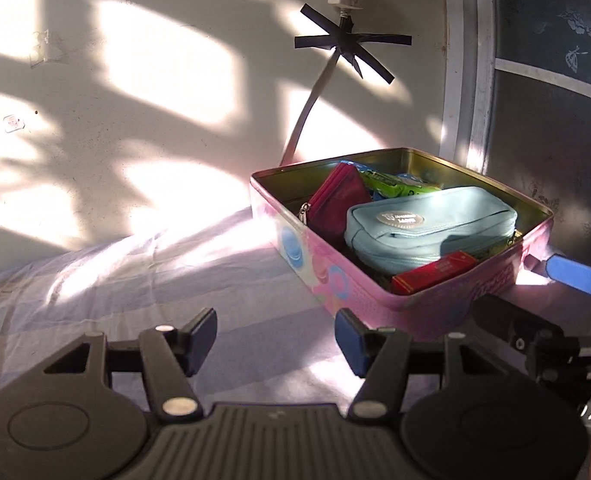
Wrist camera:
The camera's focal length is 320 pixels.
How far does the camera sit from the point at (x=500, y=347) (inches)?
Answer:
Approx. 9.2 in.
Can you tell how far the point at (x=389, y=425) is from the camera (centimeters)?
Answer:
Approx. 5.7 cm.
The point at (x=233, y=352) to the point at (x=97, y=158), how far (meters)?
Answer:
Approx. 0.319 m.
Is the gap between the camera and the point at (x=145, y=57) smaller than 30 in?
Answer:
Yep.
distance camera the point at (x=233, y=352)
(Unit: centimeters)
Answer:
Approx. 25.3 cm.
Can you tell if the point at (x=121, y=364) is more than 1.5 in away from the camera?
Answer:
Yep.
